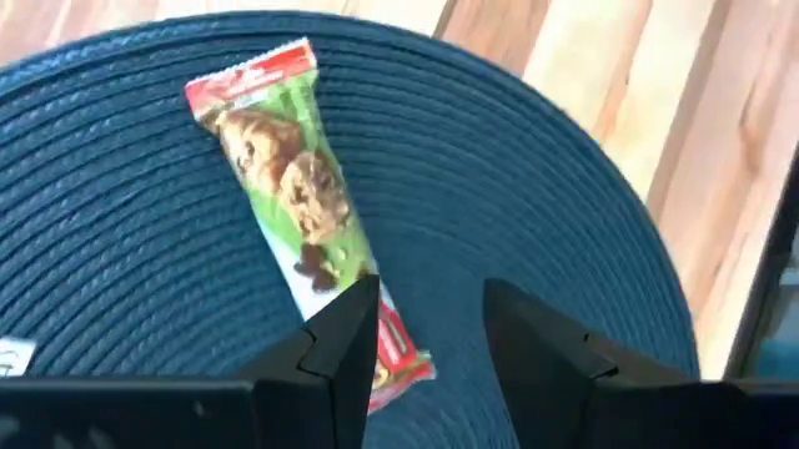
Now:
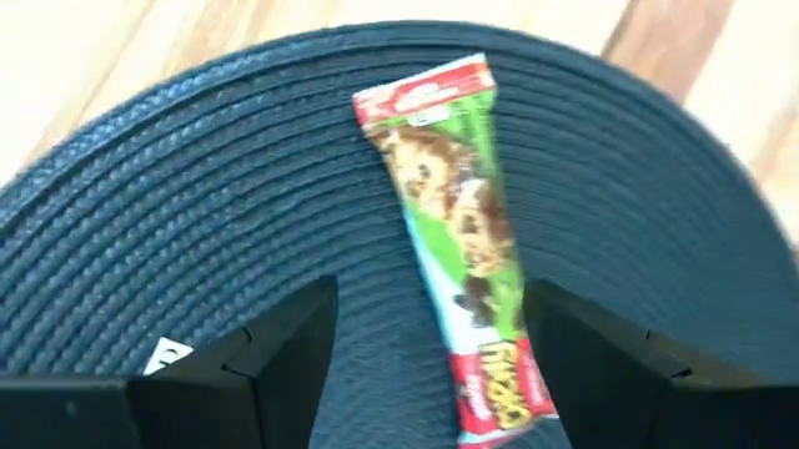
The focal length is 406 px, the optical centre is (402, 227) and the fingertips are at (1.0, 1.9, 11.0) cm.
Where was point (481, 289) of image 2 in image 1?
[320, 256]
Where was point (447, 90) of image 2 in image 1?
[273, 73]
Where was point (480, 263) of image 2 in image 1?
[313, 231]
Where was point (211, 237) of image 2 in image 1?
[47, 232]
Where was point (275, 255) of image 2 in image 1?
[120, 244]
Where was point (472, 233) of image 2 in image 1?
[303, 203]
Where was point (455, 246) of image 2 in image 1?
[288, 217]
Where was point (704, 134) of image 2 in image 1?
[542, 100]
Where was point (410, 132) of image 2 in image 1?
[234, 114]
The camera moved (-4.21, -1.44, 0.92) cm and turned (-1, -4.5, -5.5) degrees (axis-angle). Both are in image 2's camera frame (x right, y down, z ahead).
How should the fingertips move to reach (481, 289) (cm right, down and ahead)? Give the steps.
Match in image 1: (320, 256)
Lens distortion: small
With the camera's turn undone = (320, 256) rotated by (1, 4.5, 5.5) degrees = (351, 242)
Parallax in x = 351 - 481 = -130 px
Pixels from centre = 351 - 402 = -51 px
Depth = (focal length * move right - pixels from centre * move ahead) / parallax = (406 * (-4.21) - (-51) * 0.92) / (-130) = (-1709.26 - (-46.92)) / (-130) = -1662.34 / (-130) = 12.8 cm
Right of the camera = (x - centre x) * depth / focal length = (481 - 402) * 12.8 / 406 = 2.5 cm
Down from the camera = (y - centre y) * depth / focal length = (289 - 227) * 12.8 / 406 = 2.0 cm
Offset = (right, down, depth) - fingertips = (2.5, 2.0, 12.8) - (1.0, 1.9, 11.0) = (1.5, 0.1, 1.8) cm
Is that point where the fingertips would close? no
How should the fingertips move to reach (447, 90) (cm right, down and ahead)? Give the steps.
Match in image 1: (273, 73)
Lens distortion: small
With the camera's turn undone = (273, 73) rotated by (1, 4.5, 5.5) degrees = (322, 58)
Parallax in x = 322 - 447 = -125 px
Pixels from centre = 322 - 402 = -80 px
Depth = (focal length * move right - pixels from centre * move ahead) / parallax = (406 * (-4.21) - (-80) * 0.92) / (-125) = (-1709.26 - (-73.6)) / (-125) = -1635.66 / (-125) = 13.1 cm
Right of the camera = (x - centre x) * depth / focal length = (447 - 402) * 13.1 / 406 = 1.5 cm
Down from the camera = (y - centre y) * depth / focal length = (90 - 227) * 13.1 / 406 = -4.4 cm
Offset = (right, down, depth) - fingertips = (1.5, -4.4, 13.1) - (1.0, 1.9, 11.0) = (0.5, -6.3, 2.1) cm
Is that point where the fingertips would close? no
